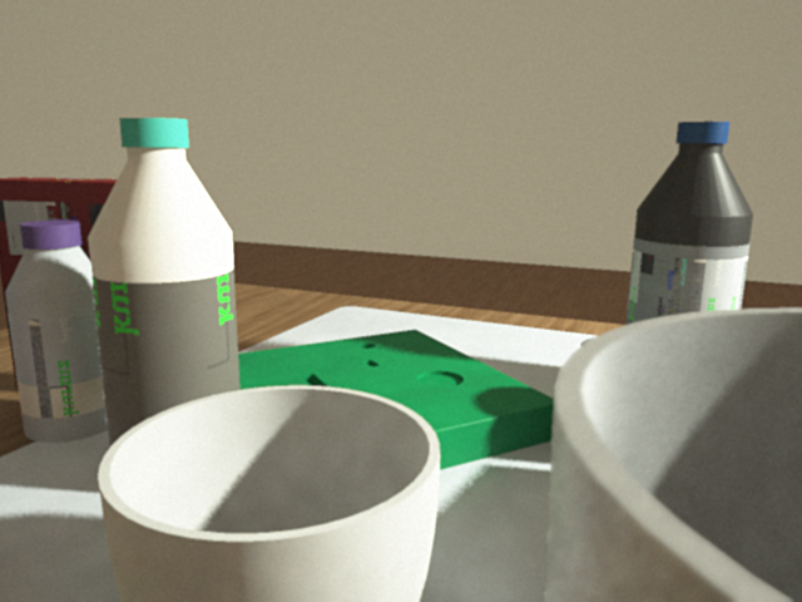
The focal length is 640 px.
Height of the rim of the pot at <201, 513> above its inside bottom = 0.06 metres
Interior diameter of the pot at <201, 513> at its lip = 0.10 metres
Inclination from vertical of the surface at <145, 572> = 2°
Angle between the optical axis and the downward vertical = 77°
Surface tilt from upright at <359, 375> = 90°
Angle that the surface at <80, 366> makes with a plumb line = 0°
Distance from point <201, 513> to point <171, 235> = 0.12 metres
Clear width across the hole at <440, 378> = 0.03 metres
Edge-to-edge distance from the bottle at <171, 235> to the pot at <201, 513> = 0.05 metres
